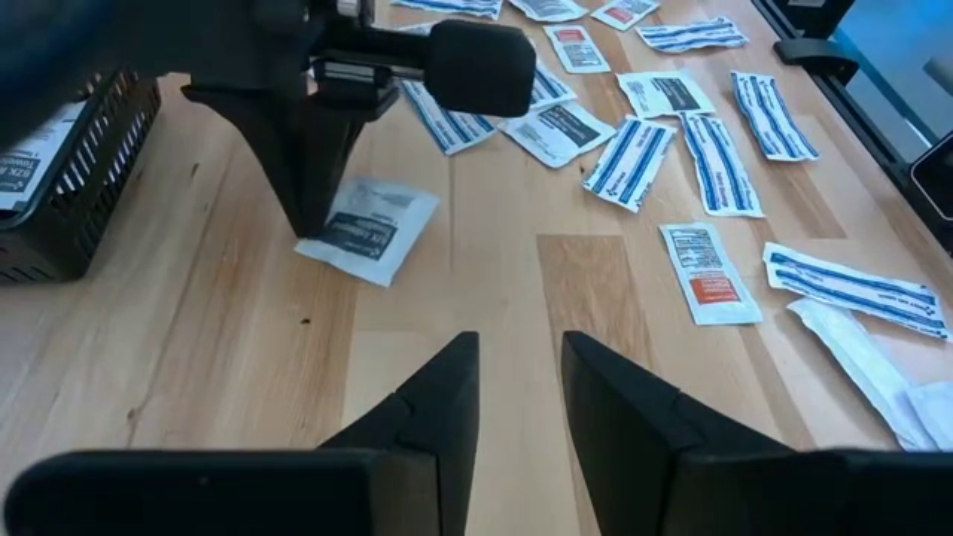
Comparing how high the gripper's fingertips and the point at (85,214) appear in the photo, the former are lower.
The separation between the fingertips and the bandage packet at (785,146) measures 11 inches.
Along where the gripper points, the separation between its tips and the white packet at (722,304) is 5 inches.
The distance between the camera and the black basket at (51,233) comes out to 7 inches.
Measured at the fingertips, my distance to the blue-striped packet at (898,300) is 10 inches.
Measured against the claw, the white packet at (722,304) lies right.
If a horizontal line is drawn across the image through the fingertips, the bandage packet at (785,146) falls above it.
